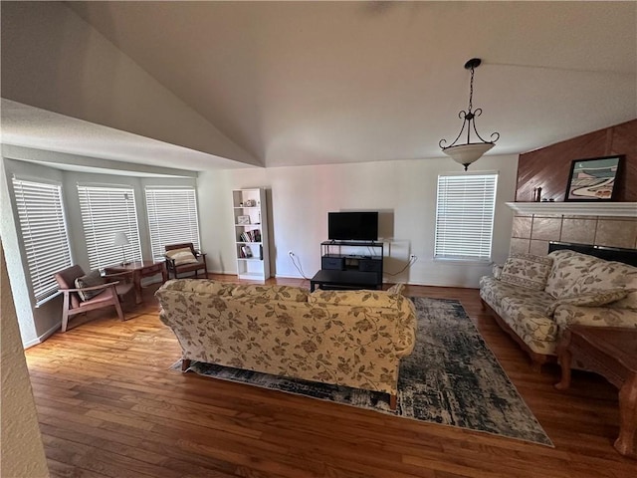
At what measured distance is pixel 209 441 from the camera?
181cm

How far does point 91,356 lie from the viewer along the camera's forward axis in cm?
284

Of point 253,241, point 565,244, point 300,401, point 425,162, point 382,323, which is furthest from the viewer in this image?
point 253,241

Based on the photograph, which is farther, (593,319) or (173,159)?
(173,159)

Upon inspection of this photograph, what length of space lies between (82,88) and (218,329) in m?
2.05

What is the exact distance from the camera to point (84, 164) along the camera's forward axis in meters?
3.33

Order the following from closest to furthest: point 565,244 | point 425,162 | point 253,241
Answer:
point 565,244, point 425,162, point 253,241

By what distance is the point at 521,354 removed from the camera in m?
2.70

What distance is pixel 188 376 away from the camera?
8.06ft

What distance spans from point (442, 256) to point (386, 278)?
3.51ft

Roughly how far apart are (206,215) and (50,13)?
430cm

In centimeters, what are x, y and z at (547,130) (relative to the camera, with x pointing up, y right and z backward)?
(132, 280, -317)

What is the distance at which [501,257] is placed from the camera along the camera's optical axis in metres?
4.41

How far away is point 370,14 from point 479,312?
12.1ft

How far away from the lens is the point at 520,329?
101 inches

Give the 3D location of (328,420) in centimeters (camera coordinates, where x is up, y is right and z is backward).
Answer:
(-136, 8, -195)

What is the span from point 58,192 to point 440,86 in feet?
16.8

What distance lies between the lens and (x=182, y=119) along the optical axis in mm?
2875

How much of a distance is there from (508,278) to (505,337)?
78 centimetres

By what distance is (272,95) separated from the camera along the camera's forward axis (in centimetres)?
275

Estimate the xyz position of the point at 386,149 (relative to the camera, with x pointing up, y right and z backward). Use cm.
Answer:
(140, 107, -407)

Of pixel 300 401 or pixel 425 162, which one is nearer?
pixel 300 401
